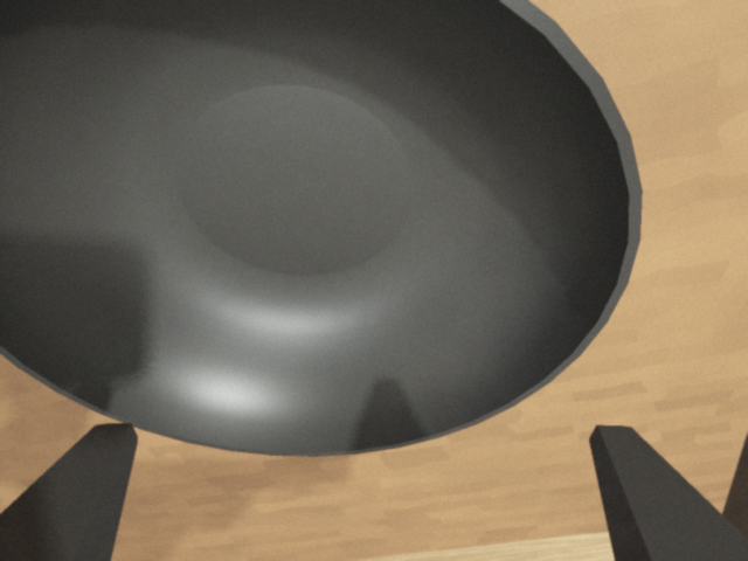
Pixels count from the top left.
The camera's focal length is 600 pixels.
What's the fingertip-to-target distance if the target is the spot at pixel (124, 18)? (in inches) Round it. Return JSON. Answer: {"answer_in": 4}
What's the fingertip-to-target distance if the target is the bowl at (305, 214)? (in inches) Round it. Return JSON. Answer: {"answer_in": 4}
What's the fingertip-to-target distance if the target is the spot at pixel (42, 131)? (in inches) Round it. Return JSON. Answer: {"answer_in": 5}
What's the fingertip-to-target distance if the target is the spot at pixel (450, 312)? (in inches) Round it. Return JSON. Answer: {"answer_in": 4}
